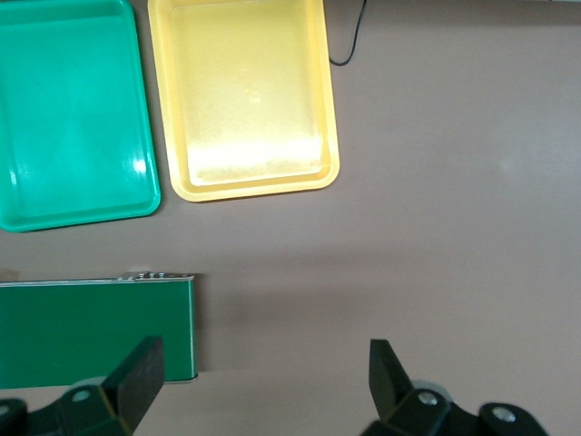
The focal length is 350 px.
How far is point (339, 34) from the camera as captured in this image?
57.0 cm

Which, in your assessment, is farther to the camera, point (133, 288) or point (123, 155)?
point (123, 155)

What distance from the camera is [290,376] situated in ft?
1.966

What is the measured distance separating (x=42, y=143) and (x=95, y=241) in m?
0.174

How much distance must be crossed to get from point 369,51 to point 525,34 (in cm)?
27.2

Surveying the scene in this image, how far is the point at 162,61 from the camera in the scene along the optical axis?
0.529 m

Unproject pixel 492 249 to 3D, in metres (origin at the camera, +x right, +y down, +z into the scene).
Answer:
(0.349, 0.052, 0.610)

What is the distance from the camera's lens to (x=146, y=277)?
0.516m

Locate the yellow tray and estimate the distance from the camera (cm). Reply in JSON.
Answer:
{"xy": [242, 101], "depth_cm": 56.6}

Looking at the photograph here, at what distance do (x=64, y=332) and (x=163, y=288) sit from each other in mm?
157

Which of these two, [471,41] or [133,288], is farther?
[471,41]

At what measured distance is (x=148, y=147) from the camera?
1.794 feet

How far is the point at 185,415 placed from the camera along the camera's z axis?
0.592 m

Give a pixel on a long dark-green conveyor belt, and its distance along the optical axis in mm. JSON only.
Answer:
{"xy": [91, 331], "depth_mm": 507}

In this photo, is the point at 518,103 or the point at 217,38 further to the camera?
the point at 518,103

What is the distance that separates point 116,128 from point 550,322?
81.7cm

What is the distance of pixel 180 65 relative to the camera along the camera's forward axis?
0.556 meters

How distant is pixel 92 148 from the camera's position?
1.824 feet

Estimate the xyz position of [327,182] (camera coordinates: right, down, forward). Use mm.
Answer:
(55, -59, 561)
